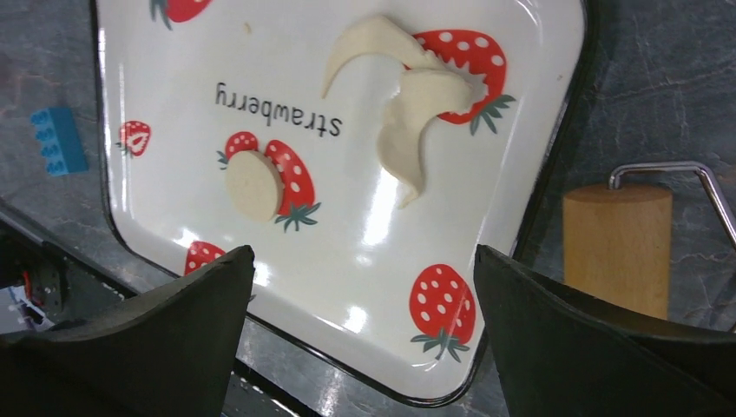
So how far away from us is the dough at x=253, y=186 in this picture? Use mm. Roughly is fine.

275

Estimate the camera's range to the strawberry-print tray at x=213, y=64. Use mm. Roughly is fine.

269

How far do I need to slide sideways to line up with the dough at x=253, y=186? Use mm. Roughly is fine. Use signs: + is right.

-81

how far sideways is the strawberry-print tray from the tool tip
Use mm. Roughly is fine. Positive means right.

-110

